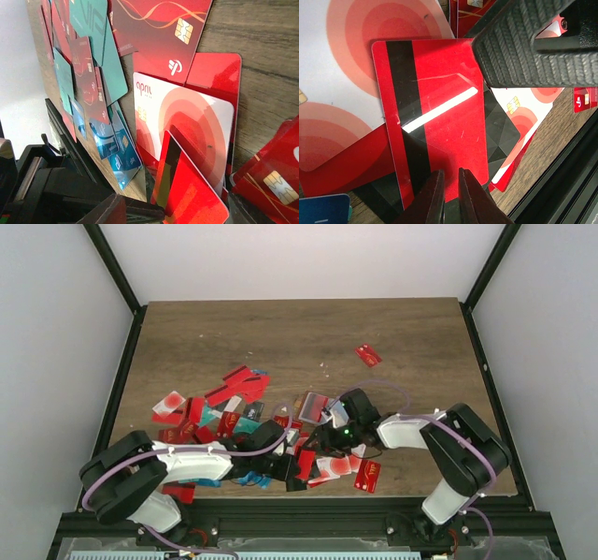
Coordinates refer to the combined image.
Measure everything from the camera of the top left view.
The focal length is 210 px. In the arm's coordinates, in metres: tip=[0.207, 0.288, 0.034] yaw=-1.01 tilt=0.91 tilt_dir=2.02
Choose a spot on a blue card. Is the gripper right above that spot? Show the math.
Blue card: pixel (116, 149)
Spot straight below the gripper: (206, 190)
Offset right in the picture ≈ -0.121 m
Offset up in the picture ≈ -0.023 m (measured parallel to the ground, though from here the point appears above the landing spot)
Picture right, in the arm's axes = (cos(yaw), sin(yaw)) = (cos(-1.01), sin(-1.01)) = (0.532, -0.847)
Picture up, in the arm's axes = (-sin(yaw), cos(yaw)) = (0.847, 0.532)
Move = offset right × picture right + offset up × picture up = -0.121 × (0.532, -0.847) + (-0.023) × (0.847, 0.532) = (-0.084, 0.090) m
New position = tip + move = (0.207, 0.288) + (-0.084, 0.090) = (0.123, 0.378) m
Distance to move = √((-0.084)² + 0.090²) = 0.123 m
Lined up (within 0.02 m)? 0.123 ≥ 0.02, so no
